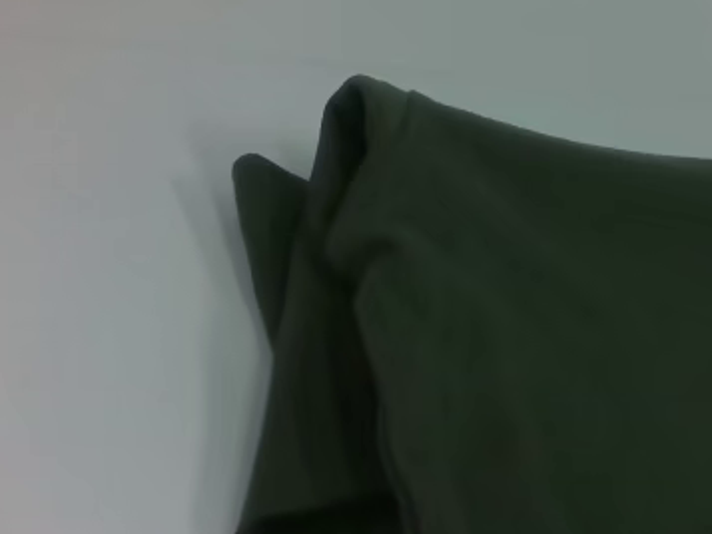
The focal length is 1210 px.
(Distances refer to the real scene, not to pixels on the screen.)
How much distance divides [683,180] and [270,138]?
0.430ft

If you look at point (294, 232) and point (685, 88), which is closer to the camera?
point (294, 232)

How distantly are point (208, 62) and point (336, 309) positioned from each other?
0.108 meters

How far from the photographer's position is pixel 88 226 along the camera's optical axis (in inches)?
11.72

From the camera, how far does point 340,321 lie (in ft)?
0.973

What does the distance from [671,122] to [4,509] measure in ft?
0.927

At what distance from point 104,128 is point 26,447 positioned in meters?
0.114

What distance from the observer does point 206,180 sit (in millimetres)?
327

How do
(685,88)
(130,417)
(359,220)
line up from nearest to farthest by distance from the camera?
(130,417)
(359,220)
(685,88)

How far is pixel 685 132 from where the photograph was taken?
16.72 inches

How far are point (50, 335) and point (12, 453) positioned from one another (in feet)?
0.112

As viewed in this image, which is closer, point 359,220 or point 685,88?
point 359,220

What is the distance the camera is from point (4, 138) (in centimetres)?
31.5

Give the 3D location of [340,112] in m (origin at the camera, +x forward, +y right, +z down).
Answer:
(0.355, -0.005, -0.044)

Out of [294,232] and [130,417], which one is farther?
[294,232]

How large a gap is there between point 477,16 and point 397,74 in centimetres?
6.5

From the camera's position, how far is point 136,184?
315 millimetres

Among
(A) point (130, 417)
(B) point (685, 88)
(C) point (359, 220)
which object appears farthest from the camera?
(B) point (685, 88)

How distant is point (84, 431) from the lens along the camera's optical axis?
248mm

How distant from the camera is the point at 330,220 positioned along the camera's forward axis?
322mm

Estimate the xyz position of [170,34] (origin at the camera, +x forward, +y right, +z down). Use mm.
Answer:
(376, -56, -70)

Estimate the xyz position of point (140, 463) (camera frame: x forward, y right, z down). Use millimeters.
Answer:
(246, -43, 40)

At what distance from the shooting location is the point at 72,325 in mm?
270
